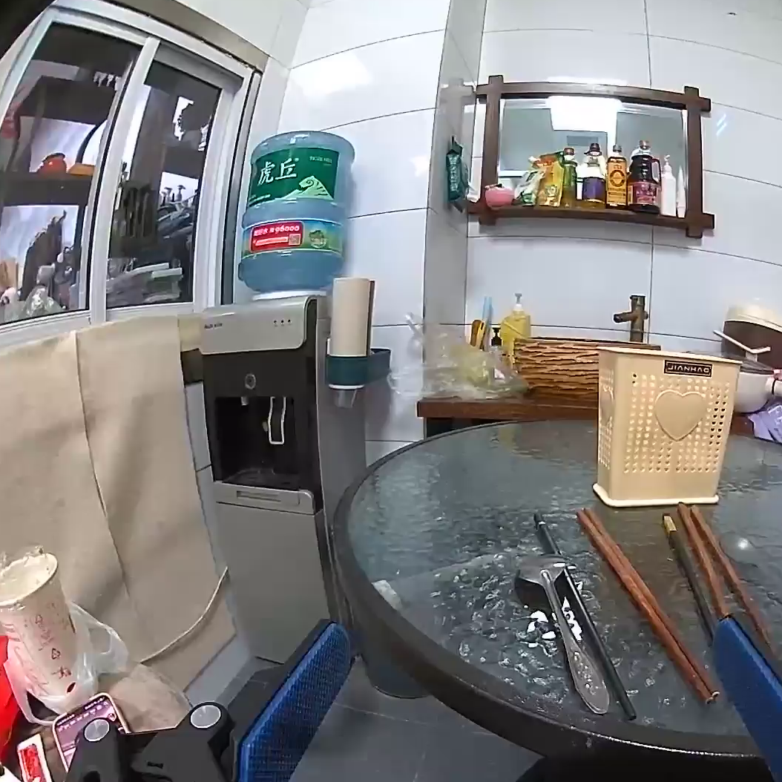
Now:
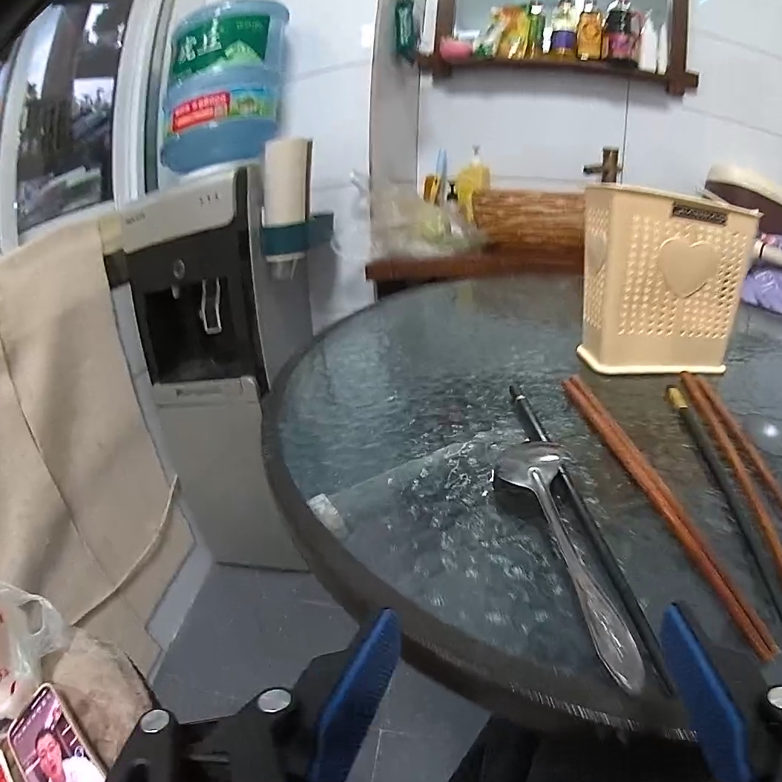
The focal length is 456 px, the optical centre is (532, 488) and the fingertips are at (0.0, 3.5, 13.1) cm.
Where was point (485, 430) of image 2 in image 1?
[512, 546]
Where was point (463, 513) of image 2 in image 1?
[490, 600]
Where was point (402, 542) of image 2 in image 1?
[443, 616]
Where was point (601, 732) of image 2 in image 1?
[575, 740]
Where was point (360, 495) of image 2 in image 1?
[414, 583]
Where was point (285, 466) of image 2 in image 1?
[353, 556]
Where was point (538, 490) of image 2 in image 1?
[546, 585]
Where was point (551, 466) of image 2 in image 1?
[558, 569]
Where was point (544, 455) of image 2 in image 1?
[554, 563]
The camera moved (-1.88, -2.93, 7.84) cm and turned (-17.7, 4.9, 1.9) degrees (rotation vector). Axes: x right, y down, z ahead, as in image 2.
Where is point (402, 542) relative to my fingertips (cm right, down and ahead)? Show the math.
Match in image 1: (443, 616)
Lens distortion: too large to triangulate
Depth by eye ~ 20.4 cm
Right of the camera ~ -6.0 cm
Down from the camera ~ 2.5 cm
From the fingertips = (right, down, depth) - fingertips = (-6.0, 2.5, 20.4) - (0.0, 3.5, 13.1) = (-6.0, -1.0, 7.3) cm
If I closed now, would that point be between the fingertips? no
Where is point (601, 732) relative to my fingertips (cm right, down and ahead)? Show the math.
Match in image 1: (575, 740)
Lens distortion: large, but it mostly cancels out here
Corrected for the turn = (575, 740) rotated by (17.7, -4.9, -1.9) degrees = (538, 577)
Disparity in y = 577 - 732 = -155 px
Pixels from centre = 577 - 488 = 89 px
Depth = (focal length * move down - pixels from centre * move ahead) / disparity = (456 * (-2.93) - 89 * 7.84) / (-155) = (-1336.08 - 697.76) / (-155) = -2033.84 / (-155) = 13.1 cm
Right of the camera ~ 2.2 cm
Down from the camera ~ 7.8 cm
From the fingertips = (right, down, depth) - fingertips = (2.2, 7.8, 13.1) - (0.0, 3.5, 13.1) = (2.2, 4.3, 0.0) cm
If I closed now, would that point be between the fingertips? no
